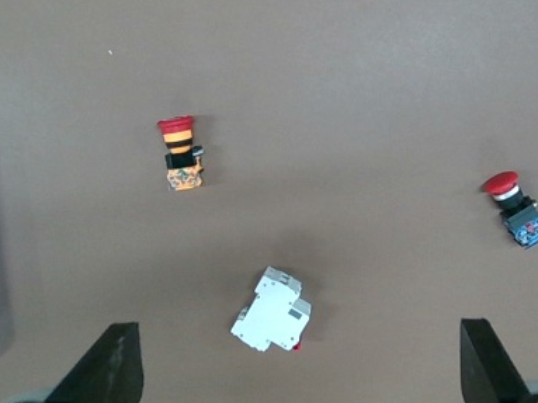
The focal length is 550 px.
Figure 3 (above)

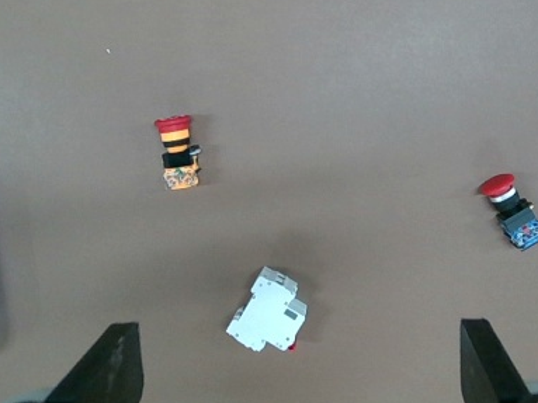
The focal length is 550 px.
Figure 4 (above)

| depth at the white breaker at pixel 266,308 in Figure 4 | 580 mm |
